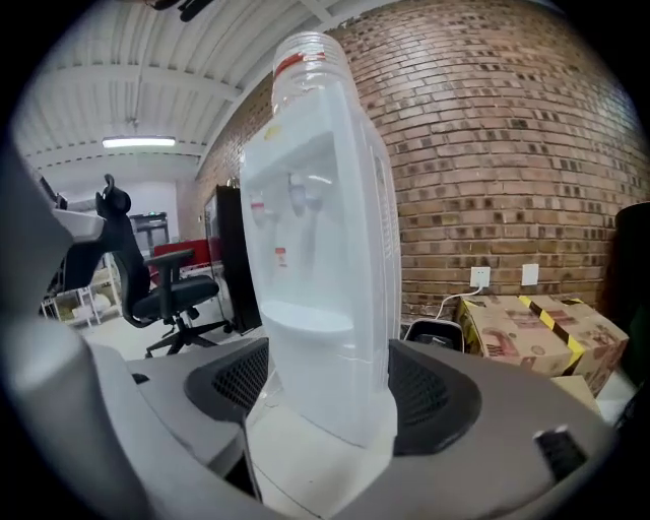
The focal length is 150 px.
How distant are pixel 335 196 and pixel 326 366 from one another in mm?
293

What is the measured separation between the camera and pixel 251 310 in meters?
1.024

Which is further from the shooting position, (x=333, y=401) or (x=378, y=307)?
(x=333, y=401)

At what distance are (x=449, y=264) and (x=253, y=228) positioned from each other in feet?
2.473

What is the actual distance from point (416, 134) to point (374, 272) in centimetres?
76.8

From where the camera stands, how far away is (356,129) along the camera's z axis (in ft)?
0.553

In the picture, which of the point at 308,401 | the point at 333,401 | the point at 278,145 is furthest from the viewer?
the point at 308,401

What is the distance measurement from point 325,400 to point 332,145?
0.501m

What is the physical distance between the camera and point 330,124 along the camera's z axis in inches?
6.64

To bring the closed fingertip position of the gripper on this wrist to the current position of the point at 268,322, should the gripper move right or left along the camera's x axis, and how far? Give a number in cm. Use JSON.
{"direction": "left", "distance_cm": 11.9}

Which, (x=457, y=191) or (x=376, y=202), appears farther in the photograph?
(x=457, y=191)

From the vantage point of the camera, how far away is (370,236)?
18.8 centimetres

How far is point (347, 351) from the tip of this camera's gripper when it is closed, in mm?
148

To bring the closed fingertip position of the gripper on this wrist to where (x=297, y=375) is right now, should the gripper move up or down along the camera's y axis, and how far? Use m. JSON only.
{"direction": "down", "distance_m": 0.234}

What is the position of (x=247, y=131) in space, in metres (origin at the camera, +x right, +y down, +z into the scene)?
(-0.835, -1.362, 1.208)

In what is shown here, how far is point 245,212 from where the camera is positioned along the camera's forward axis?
0.325 meters

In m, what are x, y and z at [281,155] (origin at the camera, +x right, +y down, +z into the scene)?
(-0.078, -0.182, 0.228)

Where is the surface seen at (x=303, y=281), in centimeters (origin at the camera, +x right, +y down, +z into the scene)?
(-4.6, 3.9, 29.1)

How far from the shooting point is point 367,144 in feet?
0.631

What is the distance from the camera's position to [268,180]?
263 millimetres

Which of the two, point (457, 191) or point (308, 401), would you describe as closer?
point (308, 401)

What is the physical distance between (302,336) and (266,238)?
0.216 meters

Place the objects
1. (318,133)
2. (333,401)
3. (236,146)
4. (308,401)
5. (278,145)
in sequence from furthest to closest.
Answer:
(236,146) → (308,401) → (333,401) → (278,145) → (318,133)

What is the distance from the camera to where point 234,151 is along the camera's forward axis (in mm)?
1403

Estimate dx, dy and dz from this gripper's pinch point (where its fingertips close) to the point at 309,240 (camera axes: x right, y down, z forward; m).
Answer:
(-0.024, -0.090, 0.155)

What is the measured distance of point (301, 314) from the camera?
288mm

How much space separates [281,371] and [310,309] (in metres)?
0.261
